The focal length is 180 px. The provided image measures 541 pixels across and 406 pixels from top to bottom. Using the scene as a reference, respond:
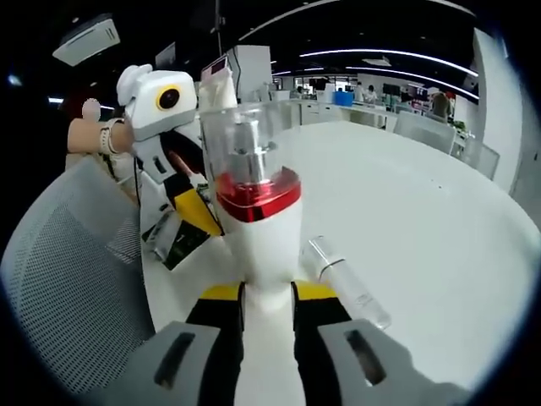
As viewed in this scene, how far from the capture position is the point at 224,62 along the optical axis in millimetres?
525

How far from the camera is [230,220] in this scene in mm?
86

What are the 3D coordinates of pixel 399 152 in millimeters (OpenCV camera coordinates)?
(460, -176, 489)

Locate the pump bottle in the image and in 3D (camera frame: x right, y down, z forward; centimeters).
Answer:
(258, 203), at (-0.5, 0.0, 7.5)

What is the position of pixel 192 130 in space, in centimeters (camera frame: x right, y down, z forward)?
(-8.8, -8.2, 17.8)

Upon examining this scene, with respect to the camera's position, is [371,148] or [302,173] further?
[371,148]

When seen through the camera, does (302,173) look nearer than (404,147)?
Yes

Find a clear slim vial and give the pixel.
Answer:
(347,282)

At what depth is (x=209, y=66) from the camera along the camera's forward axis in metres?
0.636

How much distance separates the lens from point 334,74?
184.23 inches

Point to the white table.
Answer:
[423,220]

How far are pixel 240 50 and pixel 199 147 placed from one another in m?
4.725

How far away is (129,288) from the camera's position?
0.526ft

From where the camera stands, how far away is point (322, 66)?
4.569 metres

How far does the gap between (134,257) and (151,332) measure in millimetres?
131

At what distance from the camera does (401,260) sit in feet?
0.547

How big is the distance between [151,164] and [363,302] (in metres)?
0.224

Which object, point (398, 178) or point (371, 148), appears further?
point (371, 148)

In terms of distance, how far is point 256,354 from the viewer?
0.109 metres

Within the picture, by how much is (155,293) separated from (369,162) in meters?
0.522
